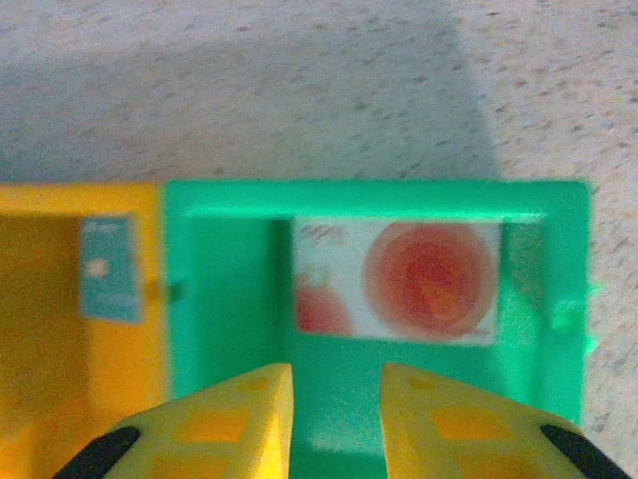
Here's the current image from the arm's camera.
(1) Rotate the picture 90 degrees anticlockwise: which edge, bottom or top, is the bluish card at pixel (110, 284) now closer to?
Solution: Bottom.
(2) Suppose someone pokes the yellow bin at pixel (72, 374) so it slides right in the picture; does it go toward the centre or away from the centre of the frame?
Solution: Toward the centre.
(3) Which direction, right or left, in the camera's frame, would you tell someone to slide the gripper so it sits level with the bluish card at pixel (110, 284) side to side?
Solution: Left.
